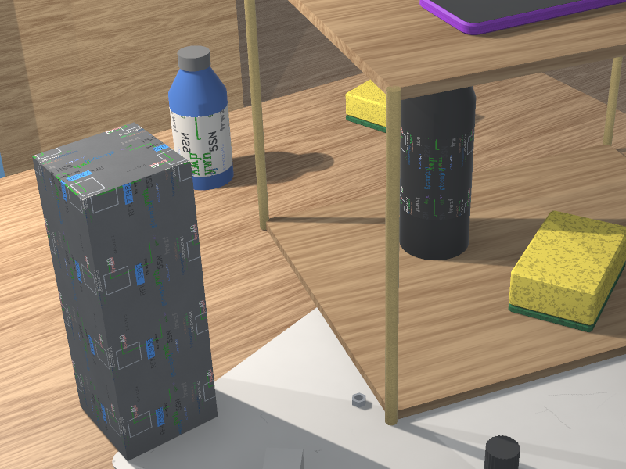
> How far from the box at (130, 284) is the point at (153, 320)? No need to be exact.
Around 4 centimeters.
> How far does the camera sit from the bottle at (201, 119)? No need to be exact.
Around 102 centimeters.
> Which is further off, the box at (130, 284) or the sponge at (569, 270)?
The sponge.
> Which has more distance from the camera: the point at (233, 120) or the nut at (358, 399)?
The point at (233, 120).
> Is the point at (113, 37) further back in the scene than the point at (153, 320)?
Yes.
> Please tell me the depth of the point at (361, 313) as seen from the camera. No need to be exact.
Around 87 centimeters.
